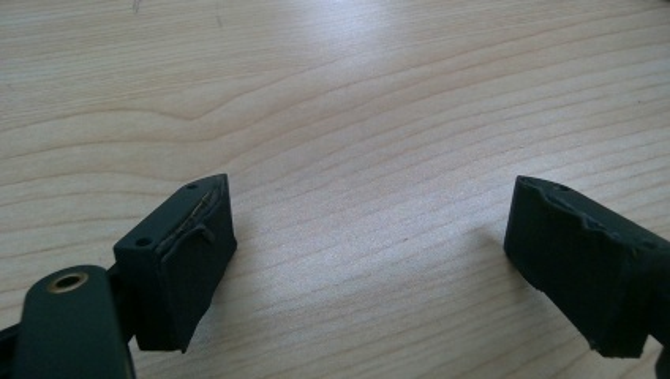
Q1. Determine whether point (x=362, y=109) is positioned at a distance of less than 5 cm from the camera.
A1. no

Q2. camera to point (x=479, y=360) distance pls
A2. Estimated at 8.7 cm.

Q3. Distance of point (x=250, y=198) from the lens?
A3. Roughly 10.8 cm from the viewpoint.

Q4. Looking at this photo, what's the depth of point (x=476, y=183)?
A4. Approximately 11.0 cm.

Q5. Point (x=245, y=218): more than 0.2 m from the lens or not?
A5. no

